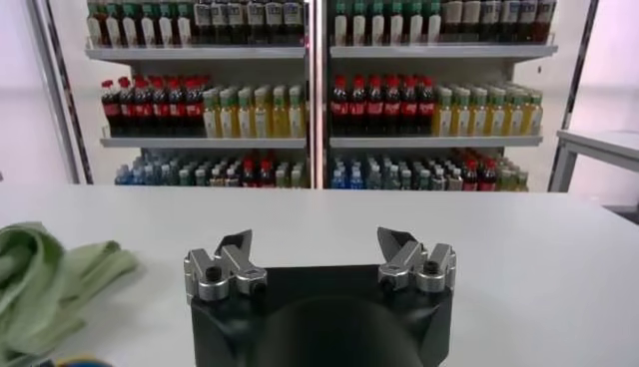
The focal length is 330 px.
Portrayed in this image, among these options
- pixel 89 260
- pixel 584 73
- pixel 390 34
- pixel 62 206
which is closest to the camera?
pixel 89 260

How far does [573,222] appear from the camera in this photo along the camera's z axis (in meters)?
0.48

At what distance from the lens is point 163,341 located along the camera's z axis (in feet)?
0.91

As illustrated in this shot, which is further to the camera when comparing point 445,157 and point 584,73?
point 584,73

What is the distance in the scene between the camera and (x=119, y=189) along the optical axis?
1.994 feet

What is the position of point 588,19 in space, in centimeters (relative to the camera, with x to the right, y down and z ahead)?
(93.1, -58.9, 115.3)

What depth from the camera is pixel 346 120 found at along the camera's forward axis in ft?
4.58

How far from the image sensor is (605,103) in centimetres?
191.8

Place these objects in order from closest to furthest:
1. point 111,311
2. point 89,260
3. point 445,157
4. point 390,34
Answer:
point 111,311 → point 89,260 → point 390,34 → point 445,157

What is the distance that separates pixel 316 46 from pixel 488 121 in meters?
0.76

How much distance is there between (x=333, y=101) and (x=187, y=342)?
1192mm

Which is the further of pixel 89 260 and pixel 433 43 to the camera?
pixel 433 43

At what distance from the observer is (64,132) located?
208.6cm

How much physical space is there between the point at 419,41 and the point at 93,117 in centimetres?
200.5

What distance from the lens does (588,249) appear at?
1.352 ft

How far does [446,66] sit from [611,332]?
1.54 metres

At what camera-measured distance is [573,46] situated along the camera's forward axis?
4.014 feet

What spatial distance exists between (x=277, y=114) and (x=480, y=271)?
1159 mm

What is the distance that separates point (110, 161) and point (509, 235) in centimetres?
242.3

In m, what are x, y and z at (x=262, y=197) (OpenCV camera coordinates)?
(-0.105, 0.018, 0.571)

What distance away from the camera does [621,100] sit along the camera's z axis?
191.0 cm

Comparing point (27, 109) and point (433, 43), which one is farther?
point (27, 109)

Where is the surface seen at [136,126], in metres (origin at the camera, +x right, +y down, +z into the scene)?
(-0.815, -0.267, 1.437)
